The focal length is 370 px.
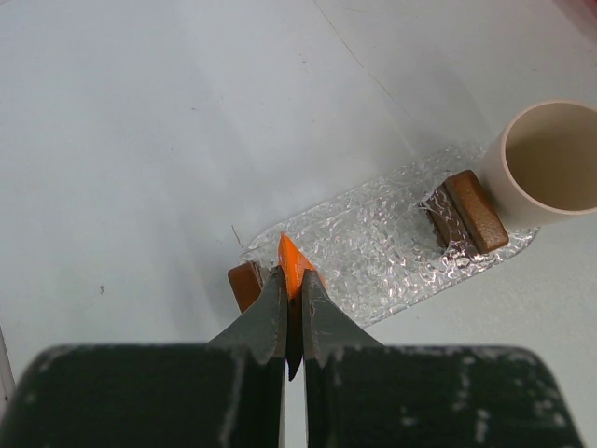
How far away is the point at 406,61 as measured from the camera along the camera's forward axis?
370 mm

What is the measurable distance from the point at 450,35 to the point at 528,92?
0.10 metres

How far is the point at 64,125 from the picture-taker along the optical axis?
15.13 inches

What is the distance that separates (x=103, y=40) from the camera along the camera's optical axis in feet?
1.32

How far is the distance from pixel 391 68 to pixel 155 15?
269 millimetres

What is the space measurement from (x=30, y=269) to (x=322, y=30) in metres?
0.38

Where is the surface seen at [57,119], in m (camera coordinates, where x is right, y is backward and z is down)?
(-0.262, -0.387, -0.115)

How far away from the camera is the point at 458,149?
1.133 ft

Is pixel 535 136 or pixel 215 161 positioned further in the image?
pixel 215 161

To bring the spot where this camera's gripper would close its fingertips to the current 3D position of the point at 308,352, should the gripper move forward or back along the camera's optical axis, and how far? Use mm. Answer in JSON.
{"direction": "back", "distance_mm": 81}

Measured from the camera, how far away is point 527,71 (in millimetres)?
358

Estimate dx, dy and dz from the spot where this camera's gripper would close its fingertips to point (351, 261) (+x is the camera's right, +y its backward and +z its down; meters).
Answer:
(0.046, -0.178, 0.014)

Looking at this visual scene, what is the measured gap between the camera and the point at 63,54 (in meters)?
0.40

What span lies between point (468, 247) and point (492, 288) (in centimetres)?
8.4

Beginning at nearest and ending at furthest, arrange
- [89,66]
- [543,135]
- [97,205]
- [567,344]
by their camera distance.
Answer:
[543,135] → [567,344] → [97,205] → [89,66]

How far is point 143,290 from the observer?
0.34 m

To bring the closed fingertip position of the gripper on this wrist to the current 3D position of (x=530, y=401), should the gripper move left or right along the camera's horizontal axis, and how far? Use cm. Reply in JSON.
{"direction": "right", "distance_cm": 2.2}

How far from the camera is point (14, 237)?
362mm

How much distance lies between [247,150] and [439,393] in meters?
0.35

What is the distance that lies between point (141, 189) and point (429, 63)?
1.040 ft

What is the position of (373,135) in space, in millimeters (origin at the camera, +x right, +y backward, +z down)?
(70, -355, -89)

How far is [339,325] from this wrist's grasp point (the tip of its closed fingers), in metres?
0.06

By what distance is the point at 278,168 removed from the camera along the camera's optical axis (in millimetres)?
356

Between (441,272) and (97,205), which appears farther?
(97,205)

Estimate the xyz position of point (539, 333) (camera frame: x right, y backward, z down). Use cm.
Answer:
(20.2, -30.6, 9.1)

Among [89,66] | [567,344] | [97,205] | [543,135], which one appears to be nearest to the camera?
[543,135]

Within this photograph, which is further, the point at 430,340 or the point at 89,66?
the point at 89,66
